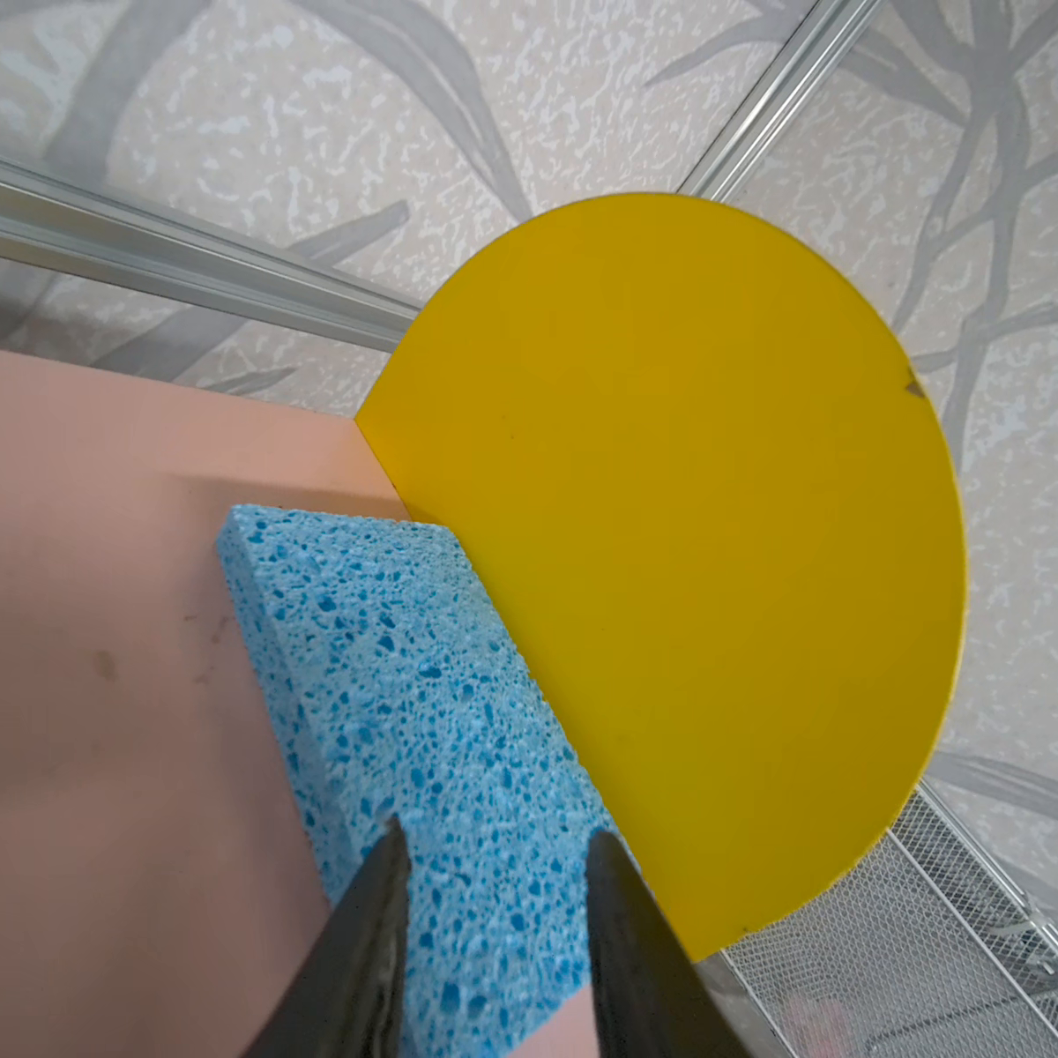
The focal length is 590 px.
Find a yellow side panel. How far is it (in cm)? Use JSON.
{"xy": [662, 549], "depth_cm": 15.8}
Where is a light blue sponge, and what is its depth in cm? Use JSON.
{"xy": [414, 679], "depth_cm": 14.5}
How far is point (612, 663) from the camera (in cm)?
16.6
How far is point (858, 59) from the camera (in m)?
0.482
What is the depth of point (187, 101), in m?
0.274
